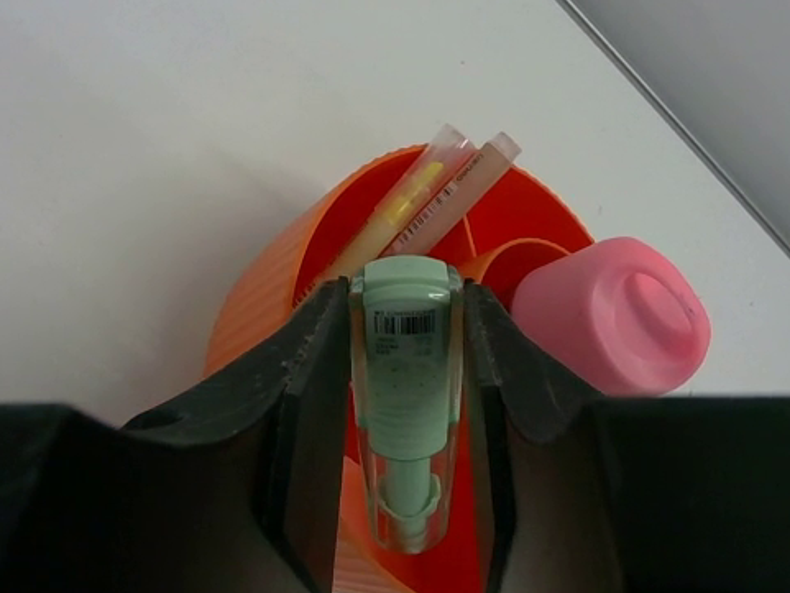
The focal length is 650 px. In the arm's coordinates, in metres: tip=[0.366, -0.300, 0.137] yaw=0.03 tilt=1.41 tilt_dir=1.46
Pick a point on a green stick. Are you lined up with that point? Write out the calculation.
Green stick: pixel (406, 393)
Spot straight below the gripper: (407, 300)
Gap right in the image ~ 0.005 m
Gap up in the image ~ -0.019 m
Image right, in the arm's axes = (cos(yaw), sin(yaw)) = (cos(0.03), sin(0.03)) = (1.000, 0.030)
Image up, in the arm's axes = (-sin(yaw), cos(yaw)) = (-0.030, 1.000)
Move = gap right * image right + gap up * image up = 0.005 * (1.000, 0.030) + (-0.019) * (-0.030, 1.000) = (0.006, -0.019) m
Target = tip + move = (0.366, -0.300) + (0.006, -0.019) = (0.372, -0.319) m
Length of the move = sqrt(0.006**2 + (-0.019)**2) = 0.01992 m
Lined up (within 0.02 m)? 0.01992 < 0.02, so yes
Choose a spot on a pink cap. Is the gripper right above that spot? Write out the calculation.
Pink cap: pixel (615, 316)
Spot straight below the gripper: (407, 300)
Gap right in the image ~ 0.045 m
Gap up in the image ~ 0.000 m
Image right, in the arm's axes = (cos(yaw), sin(yaw)) = (cos(0.03), sin(0.03)) = (1.000, 0.030)
Image up, in the arm's axes = (-sin(yaw), cos(yaw)) = (-0.030, 1.000)
Move = gap right * image right + gap up * image up = 0.045 * (1.000, 0.030) + 0.000 * (-0.030, 1.000) = (0.045, 0.001) m
Target = tip + move = (0.366, -0.300) + (0.045, 0.001) = (0.411, -0.299) m
Length of the move = sqrt(0.045**2 + 0.001**2) = 0.045 m
Lined up (within 0.02 m)? 0.045 >= 0.02, so no
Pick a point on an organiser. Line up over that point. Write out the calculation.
Organiser: pixel (270, 286)
Spot straight below the gripper: (407, 300)
Gap right in the image ~ -0.010 m
Gap up in the image ~ 0.018 m
Image right, in the arm's axes = (cos(yaw), sin(yaw)) = (cos(0.03), sin(0.03)) = (1.000, 0.030)
Image up, in the arm's axes = (-sin(yaw), cos(yaw)) = (-0.030, 1.000)
Move = gap right * image right + gap up * image up = -0.010 * (1.000, 0.030) + 0.018 * (-0.030, 1.000) = (-0.011, 0.018) m
Target = tip + move = (0.366, -0.300) + (-0.011, 0.018) = (0.355, -0.282) m
Length of the move = sqrt((-0.011)**2 + 0.018**2) = 0.021 m
Lined up already (within 0.02 m)? 0.021 >= 0.02, so no
